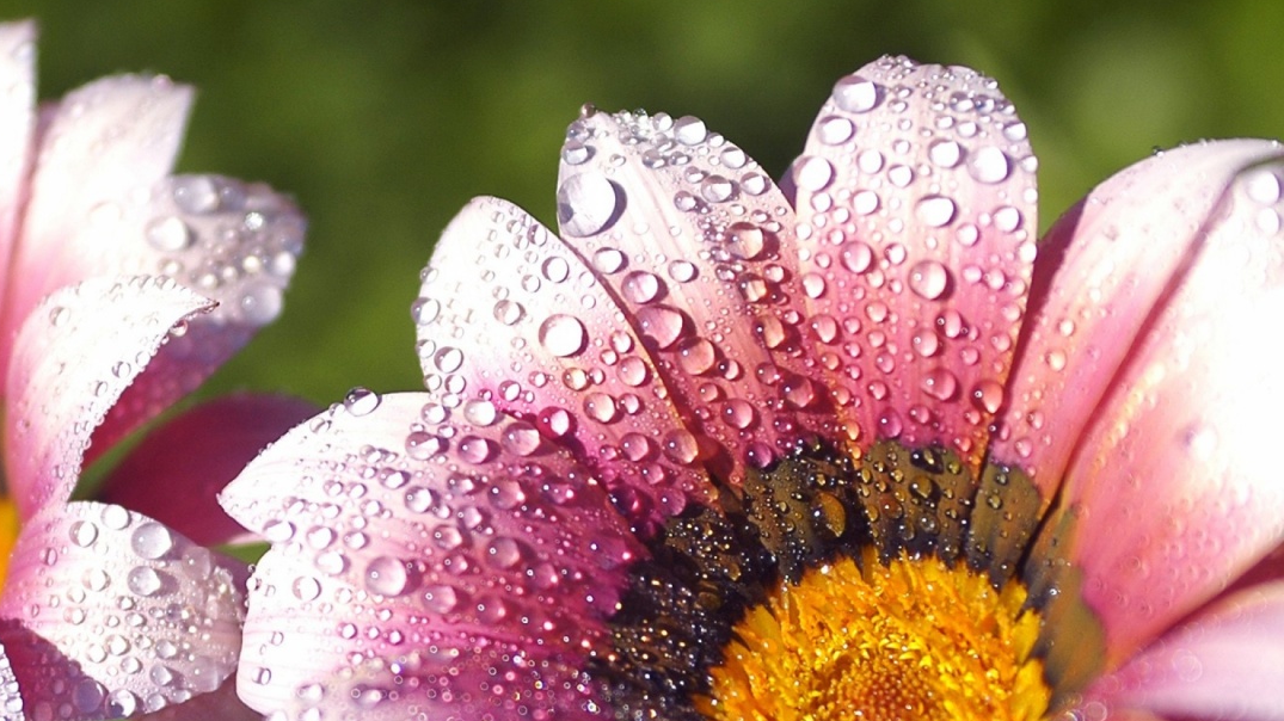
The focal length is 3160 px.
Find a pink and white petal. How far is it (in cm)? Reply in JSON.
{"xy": [421, 544], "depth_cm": 15.6}
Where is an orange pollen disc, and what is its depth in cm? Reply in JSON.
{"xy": [878, 690], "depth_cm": 17.7}
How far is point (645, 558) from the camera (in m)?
0.17
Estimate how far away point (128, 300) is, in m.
0.16
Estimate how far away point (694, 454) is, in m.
0.17
